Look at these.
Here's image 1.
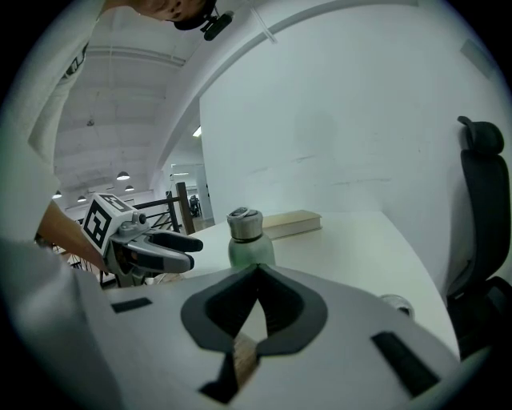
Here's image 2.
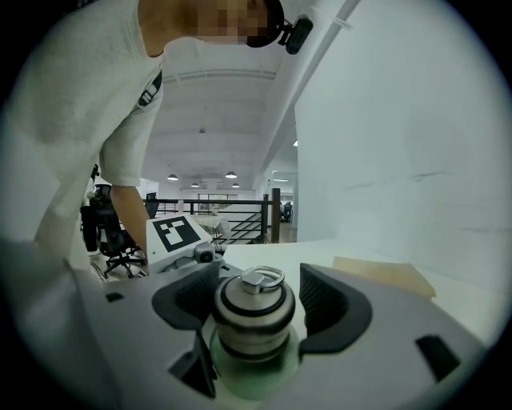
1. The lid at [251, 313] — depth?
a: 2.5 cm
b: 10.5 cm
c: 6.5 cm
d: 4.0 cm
c
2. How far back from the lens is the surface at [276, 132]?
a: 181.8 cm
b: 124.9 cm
a
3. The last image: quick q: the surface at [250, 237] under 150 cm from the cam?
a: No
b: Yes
a
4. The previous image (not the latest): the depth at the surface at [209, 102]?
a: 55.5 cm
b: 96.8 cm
b
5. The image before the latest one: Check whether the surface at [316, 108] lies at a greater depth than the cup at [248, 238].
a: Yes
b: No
a
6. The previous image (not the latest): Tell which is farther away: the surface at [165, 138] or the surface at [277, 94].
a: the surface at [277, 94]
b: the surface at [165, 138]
b
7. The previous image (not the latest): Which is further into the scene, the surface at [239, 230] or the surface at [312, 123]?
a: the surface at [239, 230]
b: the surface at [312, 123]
b
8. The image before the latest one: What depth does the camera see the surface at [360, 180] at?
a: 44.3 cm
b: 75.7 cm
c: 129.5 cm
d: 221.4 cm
a
